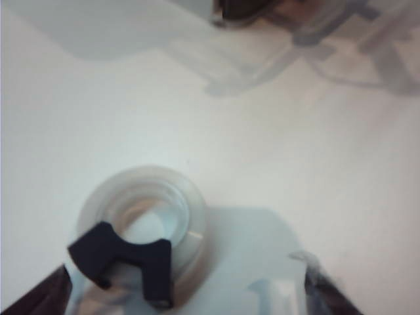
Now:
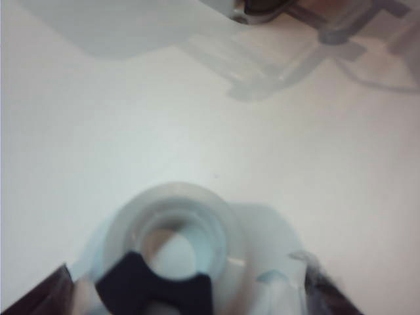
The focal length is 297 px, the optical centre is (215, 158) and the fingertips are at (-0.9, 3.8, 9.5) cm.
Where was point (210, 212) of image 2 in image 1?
[177, 190]
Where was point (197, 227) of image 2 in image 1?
[167, 204]
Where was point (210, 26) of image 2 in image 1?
[192, 31]
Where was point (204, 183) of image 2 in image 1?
[175, 167]
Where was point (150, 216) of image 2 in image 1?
[124, 194]
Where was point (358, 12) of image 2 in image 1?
[331, 15]
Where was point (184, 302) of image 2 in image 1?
[146, 262]
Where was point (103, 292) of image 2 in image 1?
[75, 254]
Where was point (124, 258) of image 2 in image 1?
[95, 226]
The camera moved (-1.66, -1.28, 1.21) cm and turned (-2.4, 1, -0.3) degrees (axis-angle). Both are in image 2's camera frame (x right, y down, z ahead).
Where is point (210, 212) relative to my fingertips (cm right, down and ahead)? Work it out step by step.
In image 1: (177, 190)
Lens distortion: small
With the camera's turn undone = (177, 190) rotated by (2.4, -1, 0.3) degrees = (172, 177)
Disparity in x = 172 - 210 = -38 px
Pixels from centre = 172 - 215 = -43 px
Depth = (focal length * move right - pixels from centre * move ahead) / disparity = (297 * (-1.66) - (-43) * 1.21) / (-38) = (-493.02 - (-52.03)) / (-38) = -440.99 / (-38) = 11.6 cm
Right of the camera = (x - centre x) * depth / focal length = (210 - 215) * 11.6 / 297 = -0.2 cm
Down from the camera = (y - centre y) * depth / focal length = (212 - 158) * 11.6 / 297 = 2.1 cm
Offset = (right, down, depth) - fingertips = (-0.2, 2.1, 11.6) - (-0.9, 3.8, 9.5) = (0.7, -1.7, 2.1) cm
Between the fingers? no
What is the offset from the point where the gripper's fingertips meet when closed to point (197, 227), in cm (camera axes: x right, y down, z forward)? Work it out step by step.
In image 1: (167, 204)
Lens distortion: small
With the camera's turn undone = (167, 204) rotated by (2.4, -1, 0.3) degrees = (162, 191)
Disparity in y = 191 - 227 = -36 px
Pixels from centre = 191 - 158 = 33 px
Depth = (focal length * move down - pixels from centre * move ahead) / disparity = (297 * (-1.28) - 33 * 1.21) / (-36) = (-380.16 - 39.93) / (-36) = -420.09 / (-36) = 11.7 cm
Right of the camera = (x - centre x) * depth / focal length = (197 - 215) * 11.7 / 297 = -0.7 cm
Down from the camera = (y - centre y) * depth / focal length = (227 - 158) * 11.7 / 297 = 2.7 cm
Offset = (right, down, depth) - fingertips = (-0.7, 2.7, 11.7) - (-0.9, 3.8, 9.5) = (0.2, -1.1, 2.2) cm
Between the fingers? no
